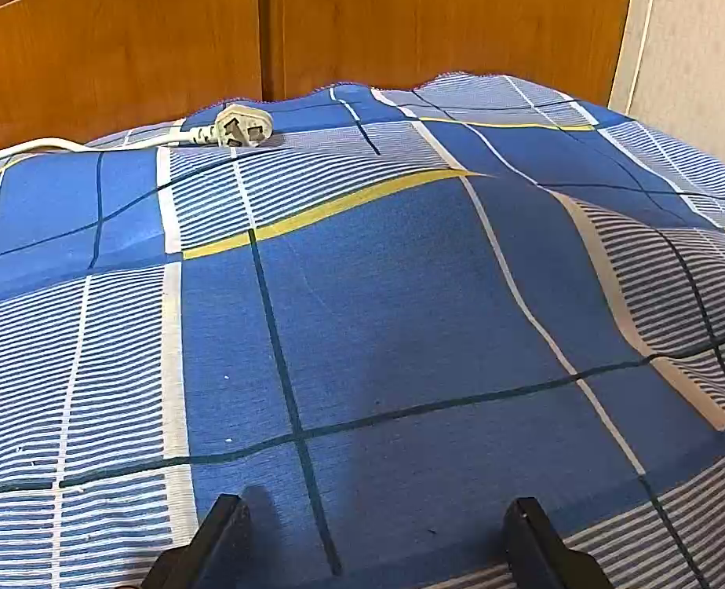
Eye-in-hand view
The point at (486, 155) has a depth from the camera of 12.1 inches.
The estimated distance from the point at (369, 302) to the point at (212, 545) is 4.4 inches.
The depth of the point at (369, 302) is 7.1 inches.
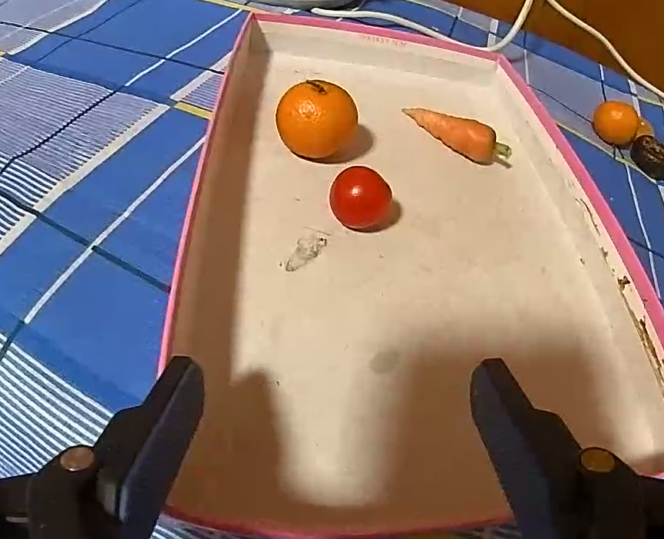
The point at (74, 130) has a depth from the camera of 8.8 inches.
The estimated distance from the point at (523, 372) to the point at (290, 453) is 3.8 inches.
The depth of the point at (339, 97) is 8.3 inches.
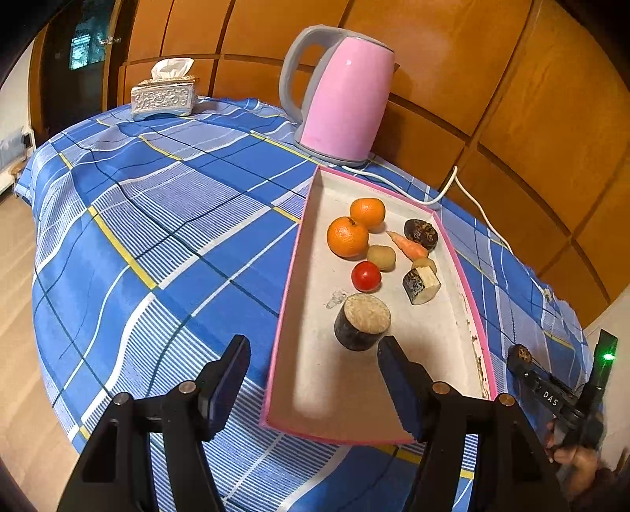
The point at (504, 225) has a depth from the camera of 17.9 inches.
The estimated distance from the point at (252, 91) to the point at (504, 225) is 30.9 inches.
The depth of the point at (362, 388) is 6.1 inches.
